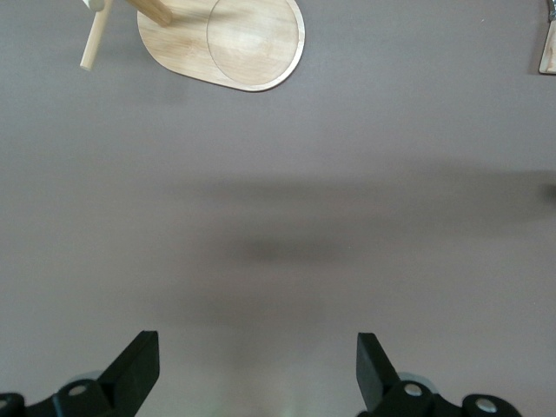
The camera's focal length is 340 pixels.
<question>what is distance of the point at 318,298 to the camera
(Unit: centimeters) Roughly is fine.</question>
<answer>54 centimeters</answer>
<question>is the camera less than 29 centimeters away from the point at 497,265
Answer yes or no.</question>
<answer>no</answer>
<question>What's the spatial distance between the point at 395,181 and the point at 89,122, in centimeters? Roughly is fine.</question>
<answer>45 centimeters</answer>
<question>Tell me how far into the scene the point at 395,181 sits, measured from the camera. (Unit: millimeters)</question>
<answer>489 millimeters</answer>
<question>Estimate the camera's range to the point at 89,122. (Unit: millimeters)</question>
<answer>480 millimeters</answer>
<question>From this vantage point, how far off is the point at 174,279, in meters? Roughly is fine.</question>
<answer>0.54 meters</answer>
